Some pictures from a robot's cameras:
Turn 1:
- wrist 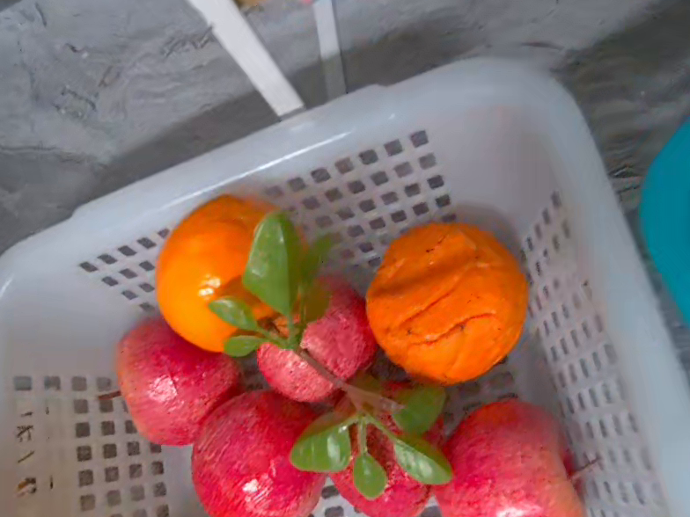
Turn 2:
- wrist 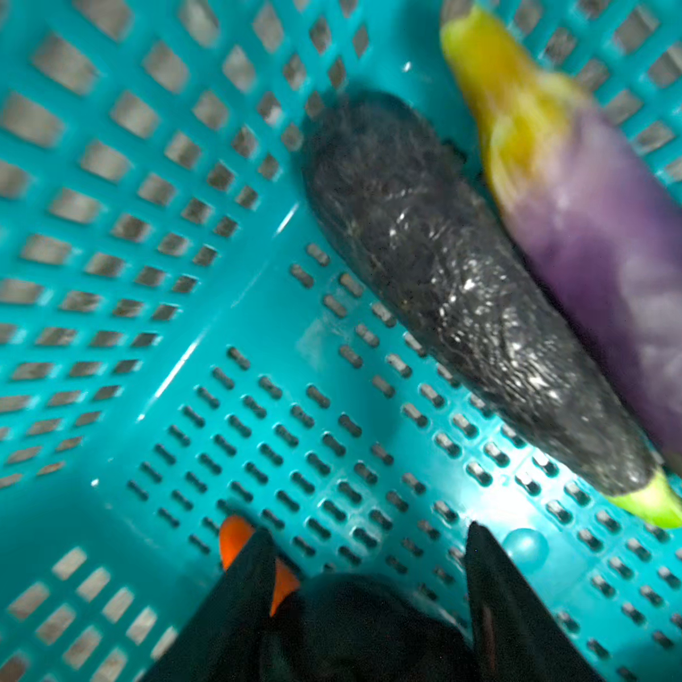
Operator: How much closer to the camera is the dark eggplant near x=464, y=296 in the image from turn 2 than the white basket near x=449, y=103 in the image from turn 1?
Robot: 12 centimetres
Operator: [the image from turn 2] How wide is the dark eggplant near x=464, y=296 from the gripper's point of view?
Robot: 3 centimetres
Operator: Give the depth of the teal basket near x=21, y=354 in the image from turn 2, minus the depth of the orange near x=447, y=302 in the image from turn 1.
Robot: -15 centimetres
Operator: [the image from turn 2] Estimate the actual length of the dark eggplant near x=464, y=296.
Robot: 12 centimetres
